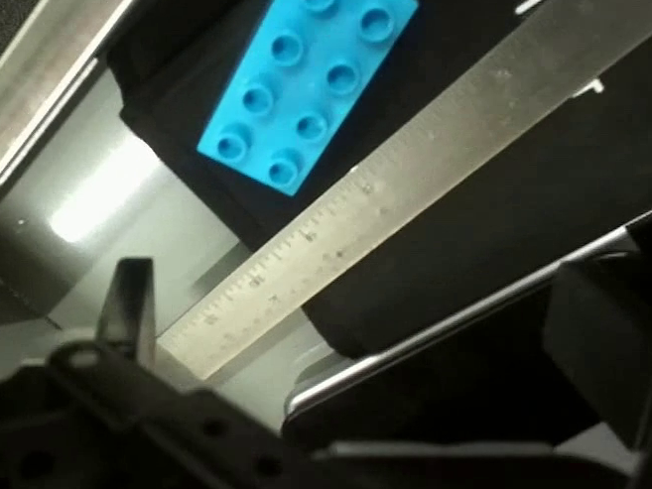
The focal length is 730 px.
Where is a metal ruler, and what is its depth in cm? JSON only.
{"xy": [428, 141], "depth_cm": 22.1}
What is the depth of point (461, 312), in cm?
25.1
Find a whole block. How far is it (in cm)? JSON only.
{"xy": [308, 64], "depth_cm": 20.3}
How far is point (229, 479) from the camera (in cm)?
8.1
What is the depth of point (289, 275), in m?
0.25
